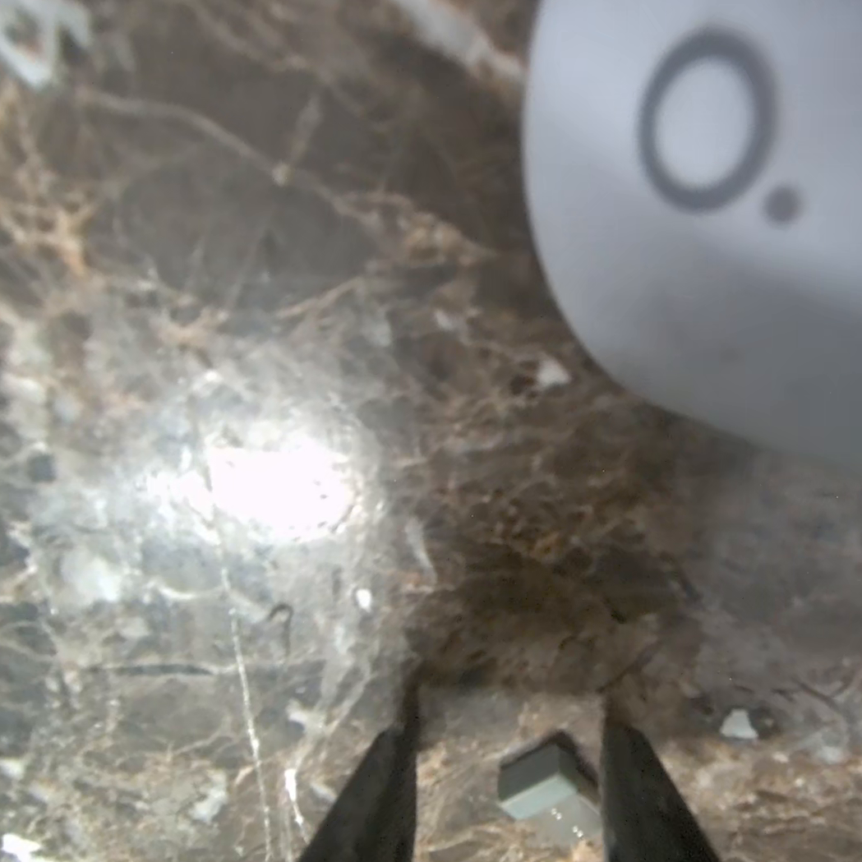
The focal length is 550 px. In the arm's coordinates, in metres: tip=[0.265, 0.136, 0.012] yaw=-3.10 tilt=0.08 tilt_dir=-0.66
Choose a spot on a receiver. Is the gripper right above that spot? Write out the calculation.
Receiver: pixel (546, 790)
Spot straight below the gripper: (504, 740)
Offset right in the picture ~ 0.007 m
Offset up in the picture ~ -0.009 m
Picture right, in the arm's axes = (cos(yaw), sin(yaw)) = (cos(-3.10), sin(-3.10)) = (-0.999, -0.042)
Picture up, in the arm's axes = (-sin(yaw), cos(yaw)) = (0.042, -0.999)
Move = offset right * picture right + offset up * picture up = 0.007 * (-0.999, -0.042) + (-0.009) * (0.042, -0.999) = (-0.007, 0.009) m
New position = tip + move = (0.265, 0.136) + (-0.007, 0.009) = (0.258, 0.145) m
Length of the move = sqrt((-0.007)**2 + 0.009**2) = 0.011 m
Lined up (within 0.02 m)? 0.011 < 0.02, so yes
